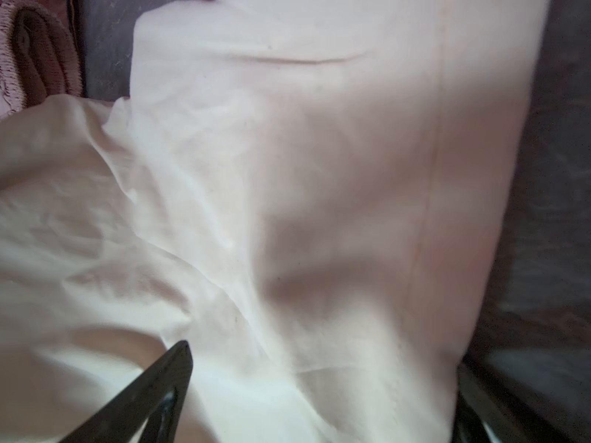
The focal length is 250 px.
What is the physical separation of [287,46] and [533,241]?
0.360 feet

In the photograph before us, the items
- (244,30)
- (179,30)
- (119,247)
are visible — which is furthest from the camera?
(119,247)

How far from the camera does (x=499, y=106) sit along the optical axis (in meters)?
0.075

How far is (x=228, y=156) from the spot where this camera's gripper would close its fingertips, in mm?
92

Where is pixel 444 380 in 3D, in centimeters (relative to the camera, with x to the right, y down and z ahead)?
(5.2, 5.2, 8.5)

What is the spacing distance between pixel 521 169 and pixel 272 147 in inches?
3.53

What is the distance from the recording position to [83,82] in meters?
0.347

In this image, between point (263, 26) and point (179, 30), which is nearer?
point (263, 26)

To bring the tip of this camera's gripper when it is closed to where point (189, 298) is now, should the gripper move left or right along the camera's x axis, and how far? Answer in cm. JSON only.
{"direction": "left", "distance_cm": 7.5}

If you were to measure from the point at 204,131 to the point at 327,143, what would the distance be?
75 millimetres

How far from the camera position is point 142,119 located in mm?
175

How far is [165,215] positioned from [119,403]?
12.9 centimetres

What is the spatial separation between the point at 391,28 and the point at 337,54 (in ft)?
0.064

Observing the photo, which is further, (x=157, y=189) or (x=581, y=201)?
(x=157, y=189)

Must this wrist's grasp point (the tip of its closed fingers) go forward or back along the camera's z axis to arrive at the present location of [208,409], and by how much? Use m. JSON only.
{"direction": "forward", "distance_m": 0.085}

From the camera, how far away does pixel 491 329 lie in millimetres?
84

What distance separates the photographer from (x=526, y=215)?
0.246 ft

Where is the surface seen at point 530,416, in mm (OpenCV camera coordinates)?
(58, 45, 59)

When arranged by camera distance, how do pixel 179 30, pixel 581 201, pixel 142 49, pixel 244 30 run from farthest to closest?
pixel 142 49 → pixel 179 30 → pixel 244 30 → pixel 581 201

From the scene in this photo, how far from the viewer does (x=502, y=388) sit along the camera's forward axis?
67 mm

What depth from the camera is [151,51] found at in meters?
0.159

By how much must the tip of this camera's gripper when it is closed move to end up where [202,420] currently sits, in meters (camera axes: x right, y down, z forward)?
(-0.068, 0.082, 0.086)

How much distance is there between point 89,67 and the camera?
33.4 cm

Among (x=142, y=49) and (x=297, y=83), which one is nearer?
(x=297, y=83)

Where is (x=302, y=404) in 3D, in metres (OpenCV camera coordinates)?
(0.004, 0.081, 0.120)

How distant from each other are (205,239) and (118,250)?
9.9 centimetres

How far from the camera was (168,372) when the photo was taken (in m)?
0.084
